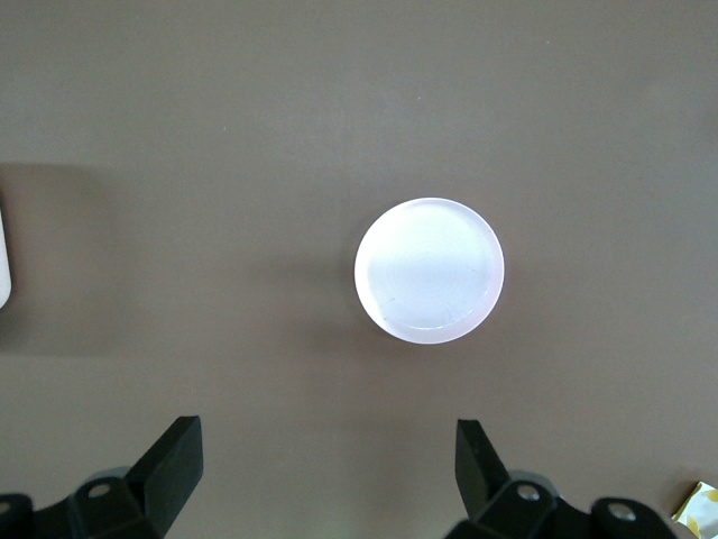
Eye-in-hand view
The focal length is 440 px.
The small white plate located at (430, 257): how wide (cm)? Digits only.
18.6
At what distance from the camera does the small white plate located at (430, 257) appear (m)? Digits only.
0.553
